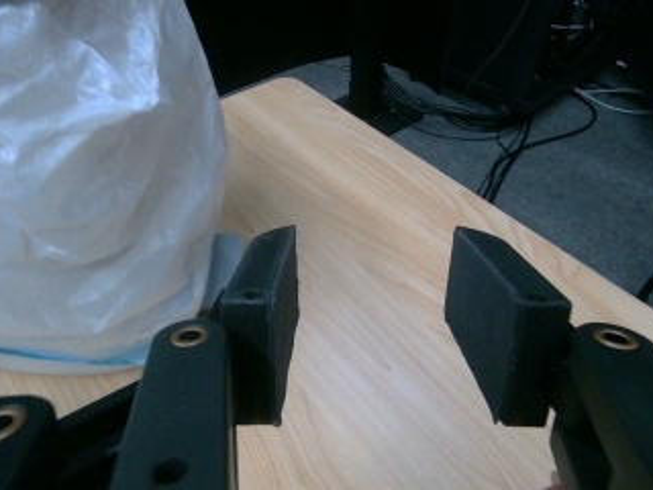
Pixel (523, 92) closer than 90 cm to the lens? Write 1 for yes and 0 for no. 0
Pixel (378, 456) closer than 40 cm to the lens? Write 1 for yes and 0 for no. 1
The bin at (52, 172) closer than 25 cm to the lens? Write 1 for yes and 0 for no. 1
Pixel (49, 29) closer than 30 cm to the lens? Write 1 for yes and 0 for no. 1
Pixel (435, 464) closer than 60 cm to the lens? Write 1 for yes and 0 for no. 1
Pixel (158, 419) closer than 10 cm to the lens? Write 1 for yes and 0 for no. 1
